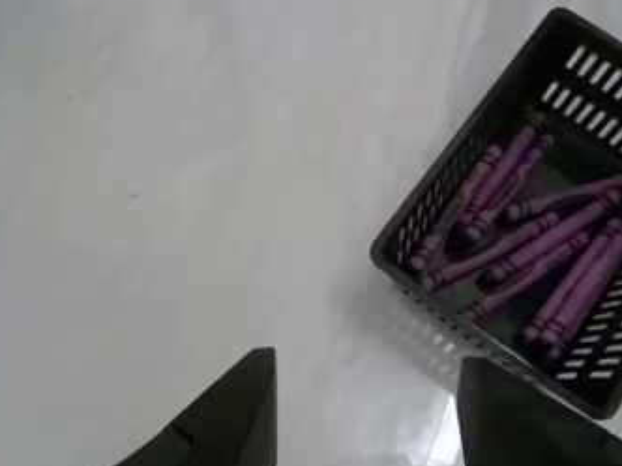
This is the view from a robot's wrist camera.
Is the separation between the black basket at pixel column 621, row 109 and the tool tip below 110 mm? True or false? False.
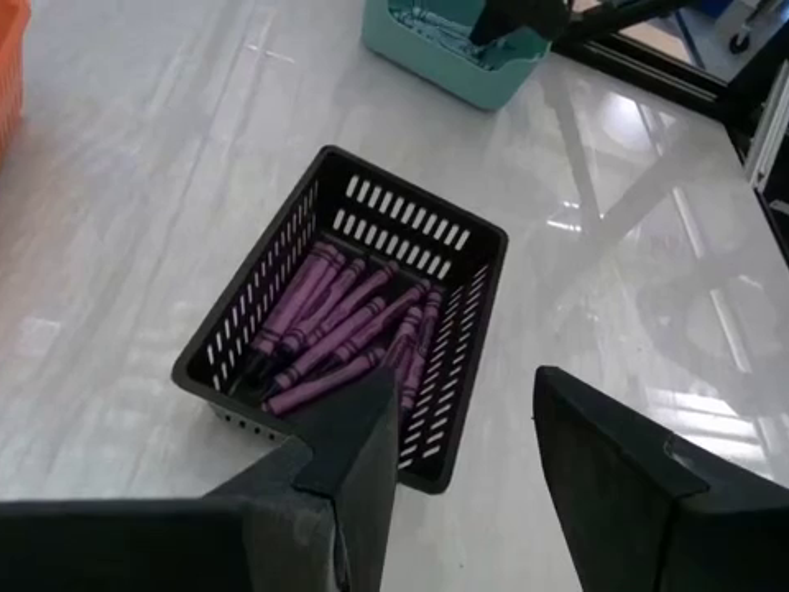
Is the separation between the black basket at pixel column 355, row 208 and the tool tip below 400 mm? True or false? True.
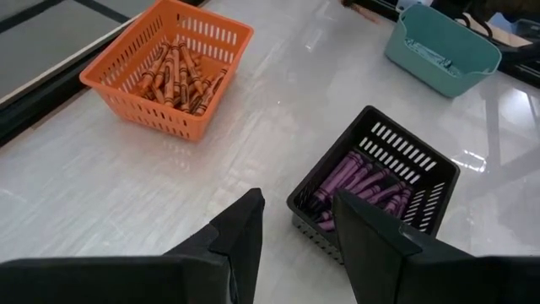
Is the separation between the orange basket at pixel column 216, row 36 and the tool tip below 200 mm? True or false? False.
